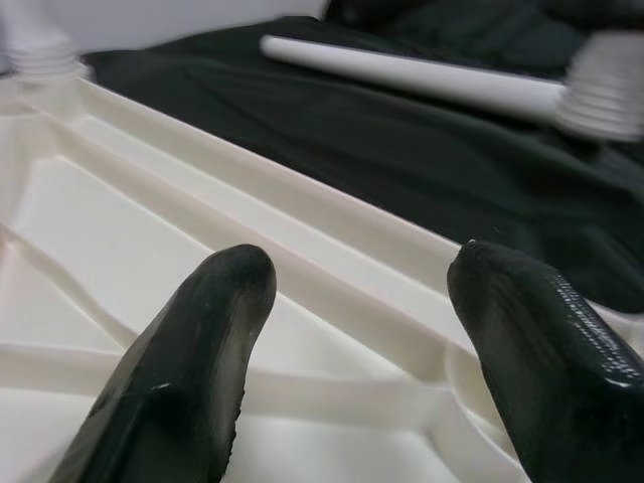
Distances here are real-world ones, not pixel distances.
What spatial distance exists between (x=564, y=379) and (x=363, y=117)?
298 mm

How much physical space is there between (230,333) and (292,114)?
28.3 cm

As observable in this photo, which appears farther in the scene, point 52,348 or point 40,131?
point 40,131

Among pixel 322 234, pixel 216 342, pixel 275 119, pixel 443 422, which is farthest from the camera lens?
pixel 275 119

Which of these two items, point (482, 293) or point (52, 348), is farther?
point (52, 348)

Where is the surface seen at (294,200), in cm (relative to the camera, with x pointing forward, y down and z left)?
(22.0, -2.2, 1.8)

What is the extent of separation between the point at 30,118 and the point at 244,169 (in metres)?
0.153

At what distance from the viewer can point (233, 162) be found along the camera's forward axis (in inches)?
9.36

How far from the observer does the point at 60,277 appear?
171 mm

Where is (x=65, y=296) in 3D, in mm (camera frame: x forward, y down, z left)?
(165, 23, 107)

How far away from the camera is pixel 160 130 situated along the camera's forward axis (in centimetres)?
26.2

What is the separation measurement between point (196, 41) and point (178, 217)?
0.344 meters

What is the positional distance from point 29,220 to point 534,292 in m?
0.229

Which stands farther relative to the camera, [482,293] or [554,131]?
[554,131]

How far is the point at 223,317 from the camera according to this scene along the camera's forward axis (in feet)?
0.227

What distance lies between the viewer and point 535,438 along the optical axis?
0.217 feet

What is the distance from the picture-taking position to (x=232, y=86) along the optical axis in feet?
1.189

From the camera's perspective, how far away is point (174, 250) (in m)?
0.193

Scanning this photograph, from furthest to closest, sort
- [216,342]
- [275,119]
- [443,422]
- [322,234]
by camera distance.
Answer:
[275,119]
[322,234]
[443,422]
[216,342]

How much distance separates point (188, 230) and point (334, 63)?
0.261 metres

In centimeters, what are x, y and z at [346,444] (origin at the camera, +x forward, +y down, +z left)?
(12.8, 6.4, -0.6)

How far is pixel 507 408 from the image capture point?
0.074m

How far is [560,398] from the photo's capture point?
6.0cm
